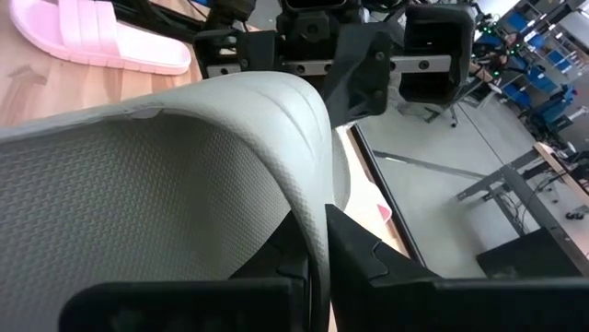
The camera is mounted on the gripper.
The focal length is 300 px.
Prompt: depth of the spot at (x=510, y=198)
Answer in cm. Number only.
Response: 289.0

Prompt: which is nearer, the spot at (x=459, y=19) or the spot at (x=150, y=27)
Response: spot at (x=459, y=19)

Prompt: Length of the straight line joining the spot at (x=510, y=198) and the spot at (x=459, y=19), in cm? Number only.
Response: 341.0

